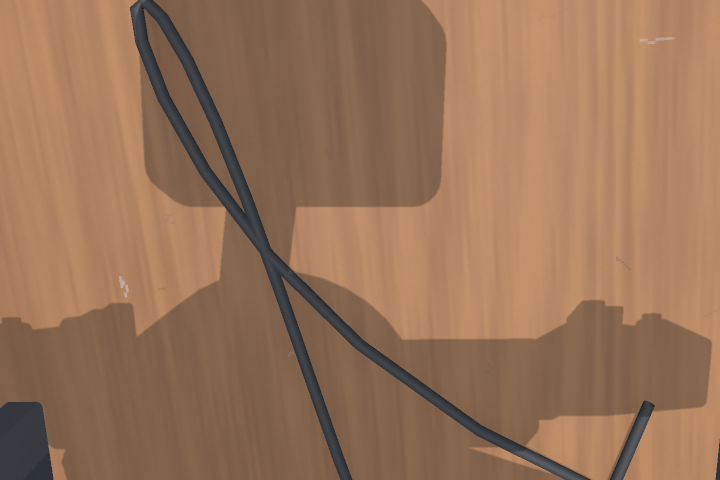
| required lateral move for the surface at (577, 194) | right |
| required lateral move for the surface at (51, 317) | left |
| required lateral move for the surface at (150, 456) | left |
